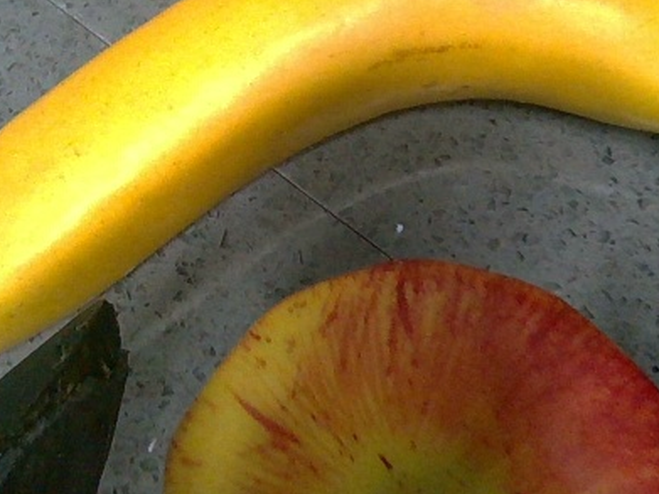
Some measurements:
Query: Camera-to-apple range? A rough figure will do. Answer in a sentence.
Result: The distance between the camera and the apple comes out to 7 centimeters.
